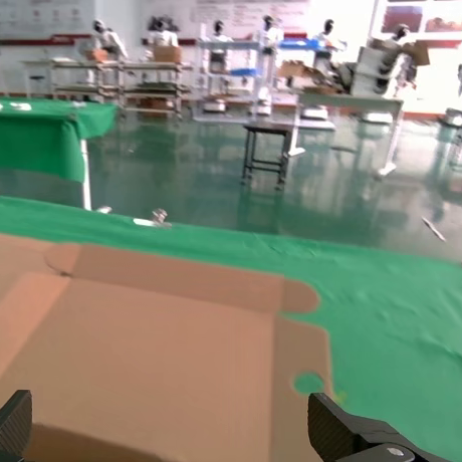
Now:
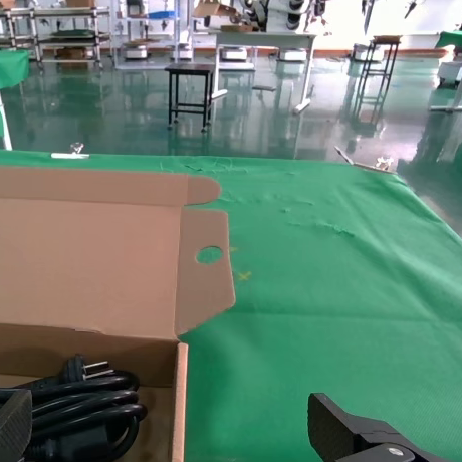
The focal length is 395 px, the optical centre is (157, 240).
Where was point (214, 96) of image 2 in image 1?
[290, 154]
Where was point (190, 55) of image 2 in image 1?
[268, 111]
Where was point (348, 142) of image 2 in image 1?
[434, 210]
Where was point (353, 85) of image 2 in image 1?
[442, 151]
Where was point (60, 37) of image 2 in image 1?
[144, 88]
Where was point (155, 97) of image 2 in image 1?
[229, 150]
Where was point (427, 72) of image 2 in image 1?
out of view
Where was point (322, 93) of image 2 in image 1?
[407, 157]
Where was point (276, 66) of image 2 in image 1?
[358, 126]
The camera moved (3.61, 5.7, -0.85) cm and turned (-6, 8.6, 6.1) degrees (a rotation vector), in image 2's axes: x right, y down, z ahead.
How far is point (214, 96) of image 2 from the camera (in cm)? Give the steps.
Match in image 1: (290, 154)
Lens distortion: small
With the camera's turn undone = (290, 154) rotated by (6, -8.6, -6.1) degrees = (218, 103)
Shift in y = 103 - 96 = 7 px, too small to triangulate
Depth ≈ 335.7 cm
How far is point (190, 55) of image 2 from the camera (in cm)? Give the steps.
Match in image 1: (268, 111)
Lens distortion: small
With the camera's turn undone = (268, 111) rotated by (6, -8.6, -6.1) degrees = (193, 60)
Shift in y = 60 - 55 = 5 px, too small to triangulate
Depth ≈ 459.4 cm
